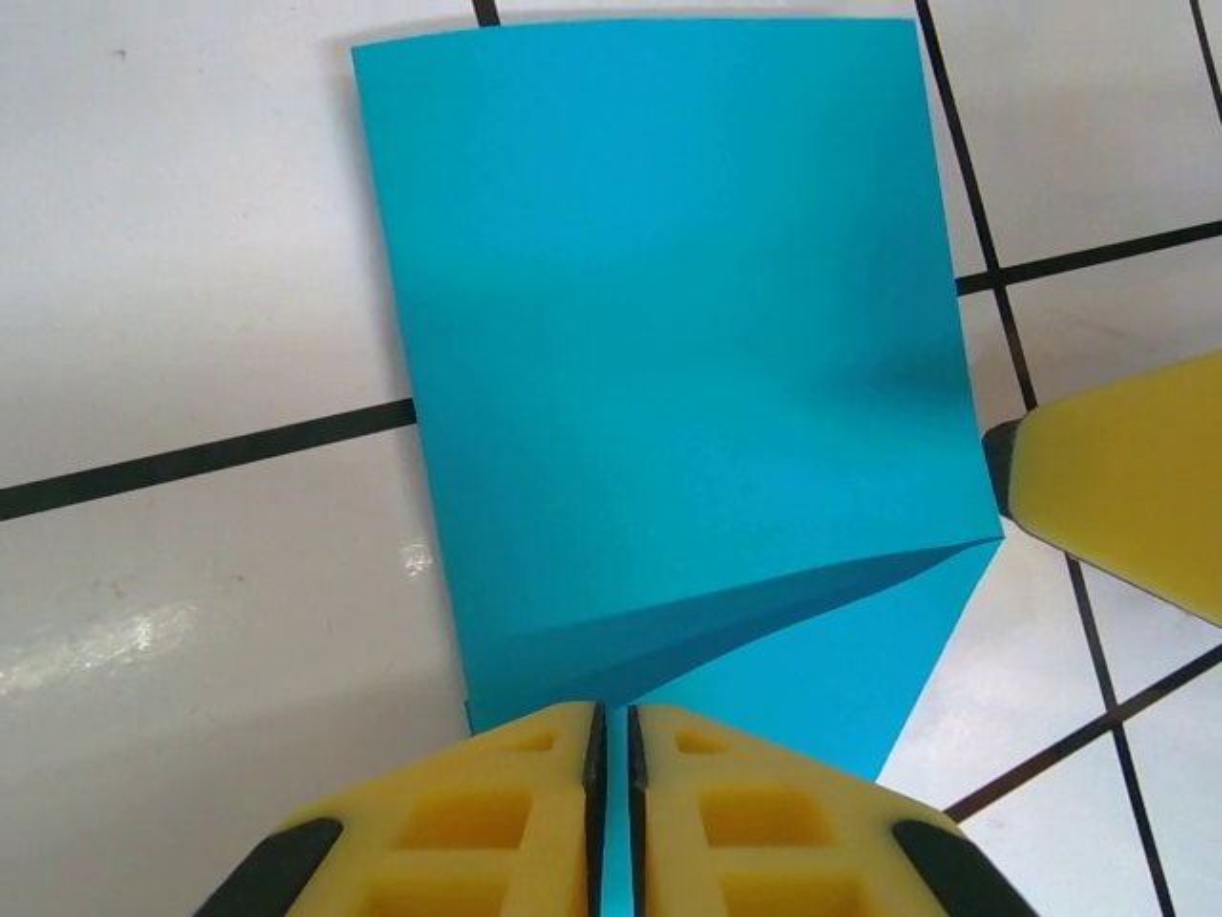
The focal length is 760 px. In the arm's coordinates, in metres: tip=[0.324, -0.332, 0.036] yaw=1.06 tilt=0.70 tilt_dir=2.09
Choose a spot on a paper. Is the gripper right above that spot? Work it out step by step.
Paper: pixel (669, 325)
Where the gripper would land: (564, 709)
Offset right in the picture: about 0.015 m
Offset up in the picture: about 0.059 m
Picture right, in the arm's axes = (cos(yaw), sin(yaw)) = (cos(1.06), sin(1.06)) = (0.489, 0.872)
Picture up, in the arm's axes = (-sin(yaw), cos(yaw)) = (-0.872, 0.489)
Move = offset right * picture right + offset up * picture up = 0.015 * (0.489, 0.872) + 0.059 * (-0.872, 0.489) = (-0.044, 0.042) m
New position = tip + move = (0.324, -0.332) + (-0.044, 0.042) = (0.280, -0.290) m
Distance to move = sqrt((-0.044)^2 + 0.042^2) = 0.061 m
Lined up (within 0.02 m)? 0.061 >= 0.02, so no
